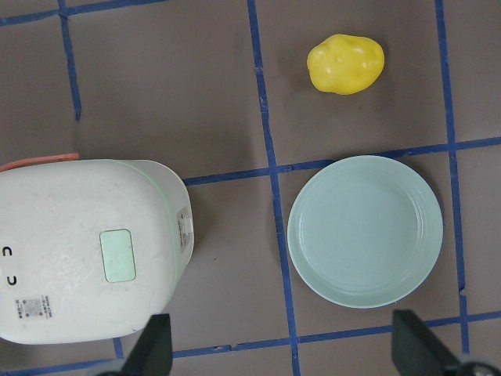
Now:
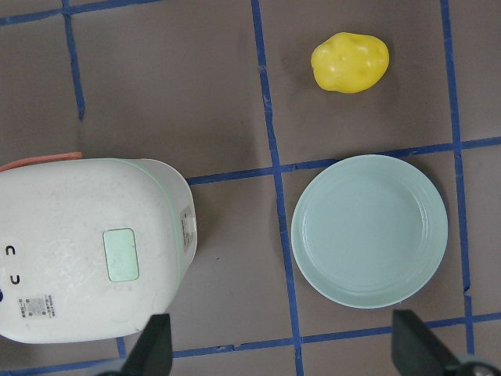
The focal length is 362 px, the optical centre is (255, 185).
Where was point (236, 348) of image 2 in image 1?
[233, 348]
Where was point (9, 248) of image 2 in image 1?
[6, 249]
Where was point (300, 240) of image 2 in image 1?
[296, 240]
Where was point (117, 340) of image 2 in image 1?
[113, 340]
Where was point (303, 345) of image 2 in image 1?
[299, 345]
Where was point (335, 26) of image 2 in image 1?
[331, 27]
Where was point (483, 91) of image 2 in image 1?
[477, 92]
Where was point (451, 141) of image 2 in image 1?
[445, 142]
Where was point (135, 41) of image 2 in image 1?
[132, 43]
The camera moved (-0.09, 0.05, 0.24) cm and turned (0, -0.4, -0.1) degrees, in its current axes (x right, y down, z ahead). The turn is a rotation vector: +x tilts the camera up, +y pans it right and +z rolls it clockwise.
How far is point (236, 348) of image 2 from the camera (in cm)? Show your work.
In image 1: (233, 348)
Lens distortion: small
Without the rotation = (233, 348) rotated by (0, 0.4, 0.1) degrees = (235, 348)
Disparity in x = 235 - 236 = -1 px, too small to triangulate
Estimated depth: about 51.0 cm
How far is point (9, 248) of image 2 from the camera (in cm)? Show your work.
In image 1: (6, 249)
Lens distortion: small
Without the rotation = (6, 249) rotated by (0, 0.4, 0.1) degrees = (10, 248)
Disparity in x = 10 - 9 = 1 px, too small to triangulate
Estimated depth: about 30.6 cm
